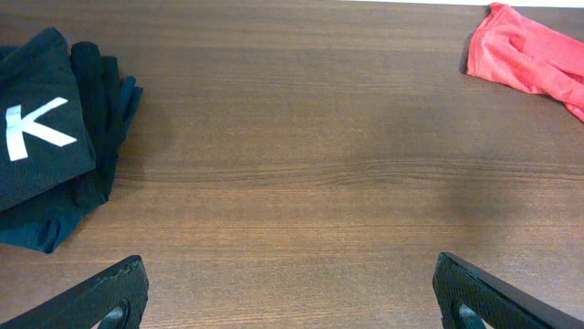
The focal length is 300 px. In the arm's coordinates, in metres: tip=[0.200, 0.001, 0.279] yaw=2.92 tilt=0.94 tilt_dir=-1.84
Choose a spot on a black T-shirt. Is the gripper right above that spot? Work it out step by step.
Black T-shirt: at (36, 137)
Spot straight below the gripper: (277, 305)
Offset right in the picture ~ -0.271 m
Offset up in the picture ~ 0.159 m
Picture right, in the arm's axes = (cos(yaw), sin(yaw)) = (cos(2.92), sin(2.92)) = (-0.976, 0.220)
Picture up, in the arm's axes = (-sin(yaw), cos(yaw)) = (-0.220, -0.976)
Move = offset right * picture right + offset up * picture up = -0.271 * (-0.976, 0.220) + 0.159 * (-0.220, -0.976) = (0.230, -0.215) m
Goal = tip + move = (0.200, 0.001) + (0.230, -0.215) = (0.430, -0.214) m
Distance to move = sqrt(0.230**2 + (-0.215)**2) = 0.315 m
Lined up (within 0.02 m)? 0.315 >= 0.02, so no
